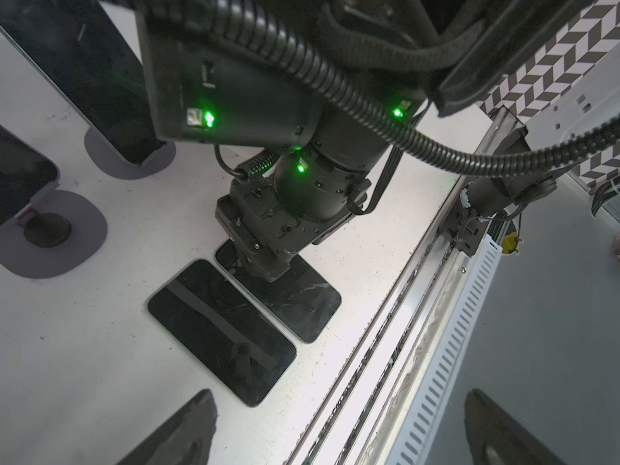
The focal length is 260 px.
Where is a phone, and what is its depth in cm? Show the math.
Position in the image: (199, 307)
Edges: (172, 280), (276, 381)
Apparent span = √((276 − 172)² + (381 − 280)²) = 145 px
Real span ≈ 14.6 cm
Depth = focal length × real span ÷ apparent span = 260 × 14.6 ÷ 145 = 26.2 cm
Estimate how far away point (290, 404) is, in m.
0.273
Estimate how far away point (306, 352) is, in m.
0.294
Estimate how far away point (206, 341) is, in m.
0.262
